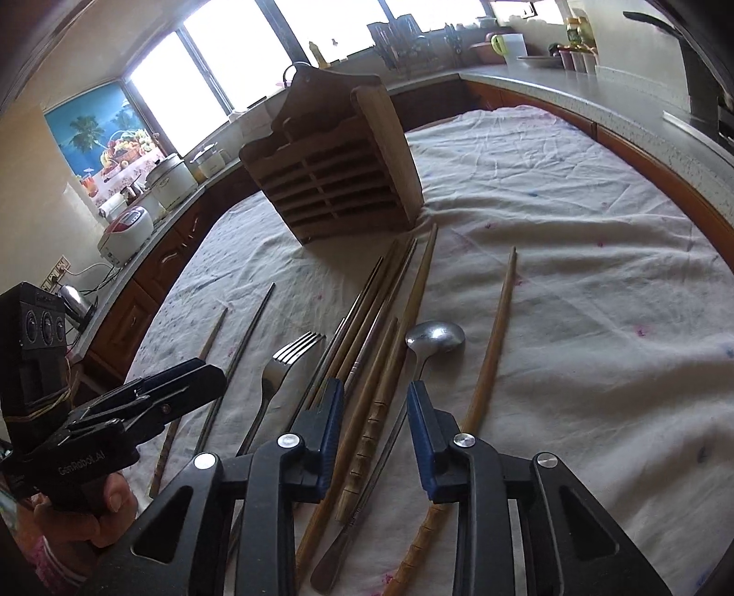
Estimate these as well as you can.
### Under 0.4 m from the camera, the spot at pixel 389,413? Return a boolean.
True

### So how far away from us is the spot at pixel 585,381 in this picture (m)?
0.111 m.

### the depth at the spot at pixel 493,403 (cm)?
12.9 cm.

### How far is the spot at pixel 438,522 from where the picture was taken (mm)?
100 mm.

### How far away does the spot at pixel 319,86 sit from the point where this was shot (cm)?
20.2 cm.

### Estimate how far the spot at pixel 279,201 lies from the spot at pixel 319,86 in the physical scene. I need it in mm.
128 mm.

